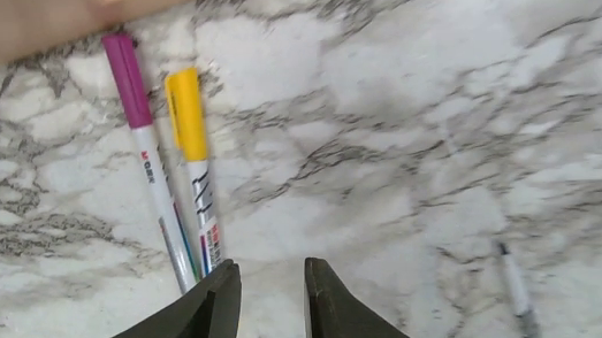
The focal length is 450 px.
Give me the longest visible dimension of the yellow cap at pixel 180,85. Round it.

It's 4 centimeters long.

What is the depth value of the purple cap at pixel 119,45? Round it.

Somewhere near 19 centimeters.

